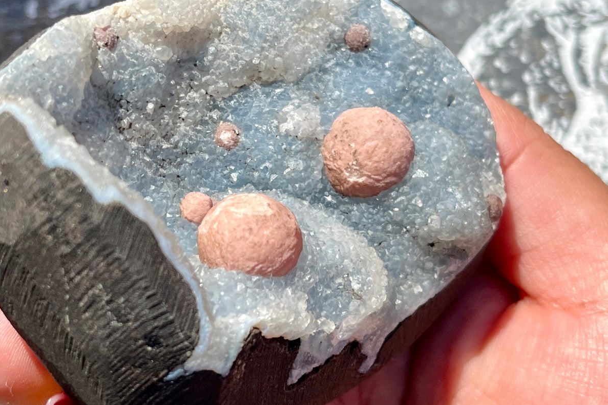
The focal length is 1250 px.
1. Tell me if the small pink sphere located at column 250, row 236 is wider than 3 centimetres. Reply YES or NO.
NO.
